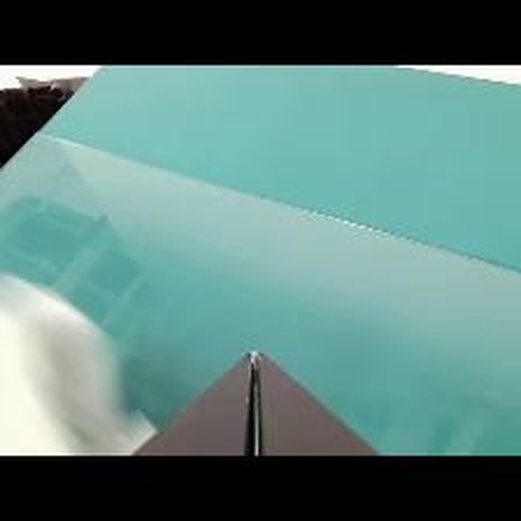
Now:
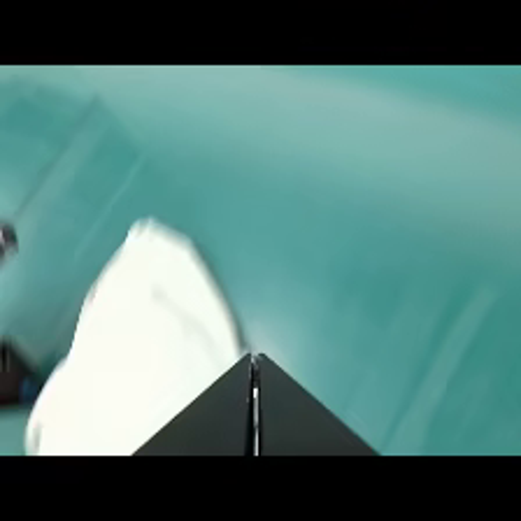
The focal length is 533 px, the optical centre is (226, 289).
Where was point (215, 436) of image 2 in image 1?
on the gripper
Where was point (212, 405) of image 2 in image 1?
on the gripper
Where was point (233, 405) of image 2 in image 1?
on the gripper
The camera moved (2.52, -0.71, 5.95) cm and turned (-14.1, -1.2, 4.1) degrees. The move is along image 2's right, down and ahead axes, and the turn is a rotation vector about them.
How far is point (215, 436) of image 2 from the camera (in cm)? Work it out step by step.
Match in image 1: it moves with the camera, so can't triangulate
Depth by eye: about 11.1 cm
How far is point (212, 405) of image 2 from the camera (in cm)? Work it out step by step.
Match in image 1: it moves with the camera, so can't triangulate
Depth by eye: about 12.7 cm
